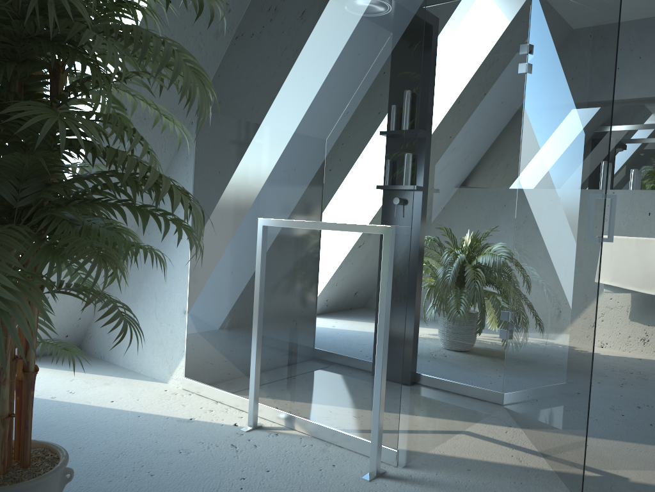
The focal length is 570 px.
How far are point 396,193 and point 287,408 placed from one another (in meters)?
1.01

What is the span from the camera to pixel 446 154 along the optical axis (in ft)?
9.88

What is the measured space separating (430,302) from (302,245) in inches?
41.5

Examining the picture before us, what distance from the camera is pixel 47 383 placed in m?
2.76

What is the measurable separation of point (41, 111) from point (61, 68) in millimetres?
399

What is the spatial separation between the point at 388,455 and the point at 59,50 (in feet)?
5.40

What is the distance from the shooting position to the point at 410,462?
208 centimetres

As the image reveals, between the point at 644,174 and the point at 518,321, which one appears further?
the point at 644,174

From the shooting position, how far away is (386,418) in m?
2.06

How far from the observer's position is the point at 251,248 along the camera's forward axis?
250 cm

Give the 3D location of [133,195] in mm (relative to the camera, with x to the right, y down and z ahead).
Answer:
(-399, -104, 1165)

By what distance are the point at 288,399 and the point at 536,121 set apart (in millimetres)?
1632

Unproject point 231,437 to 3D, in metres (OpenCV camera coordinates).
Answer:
(-0.37, 0.75, 2.22)

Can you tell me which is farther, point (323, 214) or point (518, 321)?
point (518, 321)

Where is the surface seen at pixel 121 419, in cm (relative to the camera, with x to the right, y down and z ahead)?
(-85, 72, 234)

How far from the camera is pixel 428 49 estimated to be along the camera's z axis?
3.01 metres

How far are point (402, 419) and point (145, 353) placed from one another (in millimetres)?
1382

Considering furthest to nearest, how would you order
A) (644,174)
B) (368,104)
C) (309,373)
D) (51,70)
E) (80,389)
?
(644,174) > (80,389) > (309,373) > (368,104) > (51,70)

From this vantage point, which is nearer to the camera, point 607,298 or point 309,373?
point 309,373

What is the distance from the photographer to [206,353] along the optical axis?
268 cm

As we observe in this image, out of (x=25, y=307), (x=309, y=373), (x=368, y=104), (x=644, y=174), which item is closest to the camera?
(x=25, y=307)

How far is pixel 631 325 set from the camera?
428cm

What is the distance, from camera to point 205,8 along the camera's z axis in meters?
2.39
